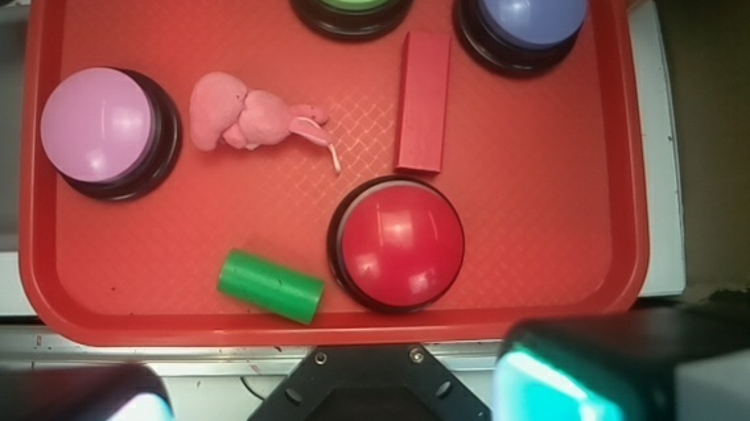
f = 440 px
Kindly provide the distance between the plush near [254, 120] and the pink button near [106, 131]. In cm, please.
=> approximately 8.9 centimeters
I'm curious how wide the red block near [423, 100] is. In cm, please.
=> approximately 2.8 centimeters
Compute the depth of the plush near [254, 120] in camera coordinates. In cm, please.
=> approximately 25.2 centimeters
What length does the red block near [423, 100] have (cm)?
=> approximately 9.3 centimeters
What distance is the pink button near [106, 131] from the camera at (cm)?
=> approximately 25.3 centimeters
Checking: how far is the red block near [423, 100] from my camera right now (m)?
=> approximately 0.276 meters
